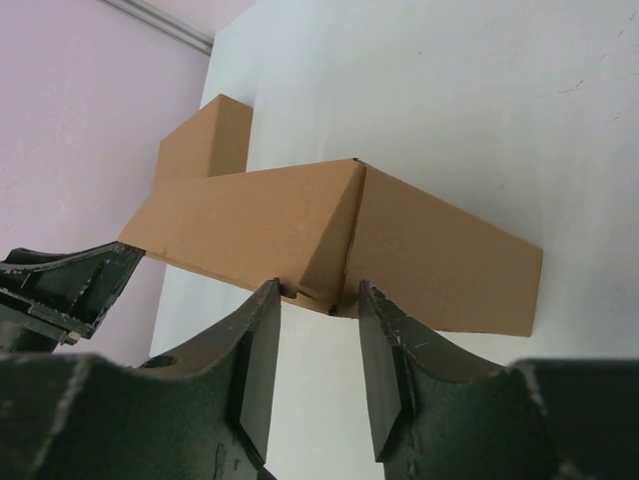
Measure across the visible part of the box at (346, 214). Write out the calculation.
Real size ≈ 5.9 cm
Opposite edges: (317, 309), (363, 163)
Apparent size = √((363 − 317)² + (309 − 163)²) = 153 px
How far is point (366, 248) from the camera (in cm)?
15.5
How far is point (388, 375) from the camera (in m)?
0.080
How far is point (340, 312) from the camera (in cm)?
15.0
